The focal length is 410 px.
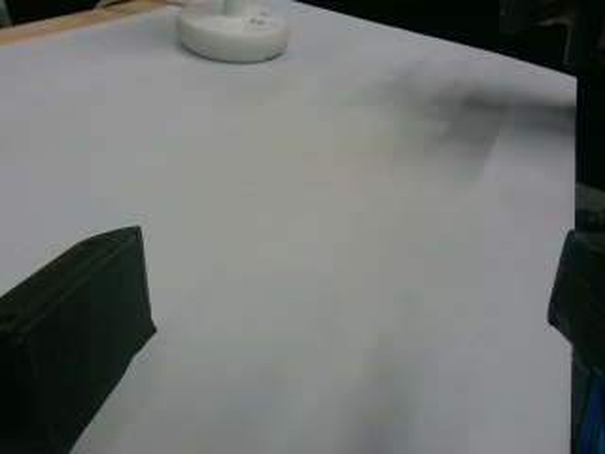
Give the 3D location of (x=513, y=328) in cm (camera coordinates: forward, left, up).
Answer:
(19.8, -10.3, -5.0)

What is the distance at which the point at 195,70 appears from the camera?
1.282 ft

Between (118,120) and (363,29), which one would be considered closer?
(118,120)

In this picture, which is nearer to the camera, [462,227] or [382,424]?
[382,424]

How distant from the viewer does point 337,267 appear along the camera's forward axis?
0.218 meters

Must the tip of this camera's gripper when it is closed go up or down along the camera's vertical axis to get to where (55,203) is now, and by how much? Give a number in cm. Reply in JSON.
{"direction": "up", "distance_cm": 2.1}

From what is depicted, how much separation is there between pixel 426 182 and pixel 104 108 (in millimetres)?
249

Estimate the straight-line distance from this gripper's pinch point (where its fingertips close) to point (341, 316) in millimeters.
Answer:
88

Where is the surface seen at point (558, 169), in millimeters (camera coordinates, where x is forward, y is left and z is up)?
(319, -203, 46)

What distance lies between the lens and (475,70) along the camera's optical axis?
1.538 ft

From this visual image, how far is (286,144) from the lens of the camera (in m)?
0.306

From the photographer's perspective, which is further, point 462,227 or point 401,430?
point 462,227

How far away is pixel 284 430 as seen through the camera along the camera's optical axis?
152 mm

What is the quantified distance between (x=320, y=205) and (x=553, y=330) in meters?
0.142

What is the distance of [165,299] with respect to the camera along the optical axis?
19.1cm

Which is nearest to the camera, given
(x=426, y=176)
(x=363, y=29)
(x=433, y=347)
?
(x=433, y=347)

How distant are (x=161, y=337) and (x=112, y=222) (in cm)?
8.3

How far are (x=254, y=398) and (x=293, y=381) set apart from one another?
0.017m

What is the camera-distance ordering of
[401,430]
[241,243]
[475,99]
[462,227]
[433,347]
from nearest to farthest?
[401,430] < [433,347] < [241,243] < [462,227] < [475,99]

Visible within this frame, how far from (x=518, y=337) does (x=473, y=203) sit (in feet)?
0.348

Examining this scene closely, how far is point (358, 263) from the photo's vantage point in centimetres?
22.1

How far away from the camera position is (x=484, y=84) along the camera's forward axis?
441 mm

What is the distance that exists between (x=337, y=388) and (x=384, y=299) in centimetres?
5.5

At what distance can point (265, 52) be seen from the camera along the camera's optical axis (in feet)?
1.357

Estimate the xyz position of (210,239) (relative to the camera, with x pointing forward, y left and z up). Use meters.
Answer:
(0.224, 0.050, -0.007)

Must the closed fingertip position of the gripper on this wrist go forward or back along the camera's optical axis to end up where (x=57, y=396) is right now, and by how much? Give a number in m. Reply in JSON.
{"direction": "back", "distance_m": 0.048}

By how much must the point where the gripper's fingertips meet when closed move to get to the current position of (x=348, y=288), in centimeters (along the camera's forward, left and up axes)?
(9.4, -1.2, -2.3)
